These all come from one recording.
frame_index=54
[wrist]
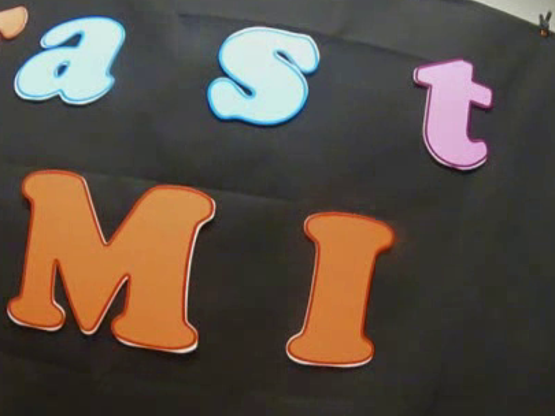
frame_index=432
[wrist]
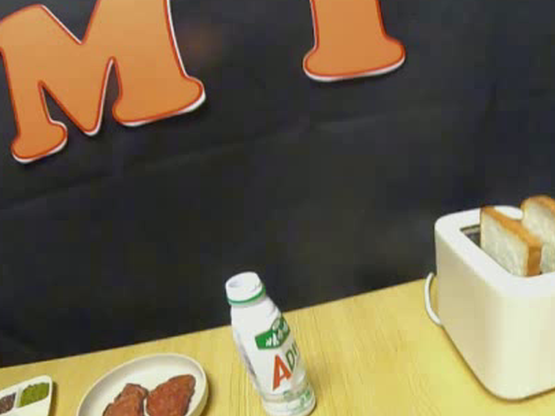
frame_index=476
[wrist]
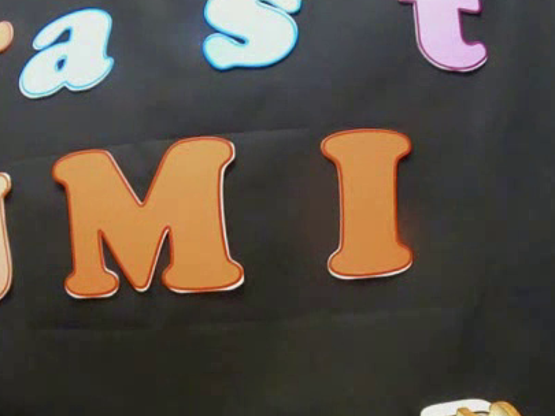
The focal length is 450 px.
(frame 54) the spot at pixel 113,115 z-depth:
77.6 cm
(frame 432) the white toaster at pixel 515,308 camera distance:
32.5 cm
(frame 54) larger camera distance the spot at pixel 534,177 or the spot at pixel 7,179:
the spot at pixel 534,177
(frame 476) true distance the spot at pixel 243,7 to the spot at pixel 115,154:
42.0 cm
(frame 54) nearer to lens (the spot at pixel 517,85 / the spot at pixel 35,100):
the spot at pixel 35,100
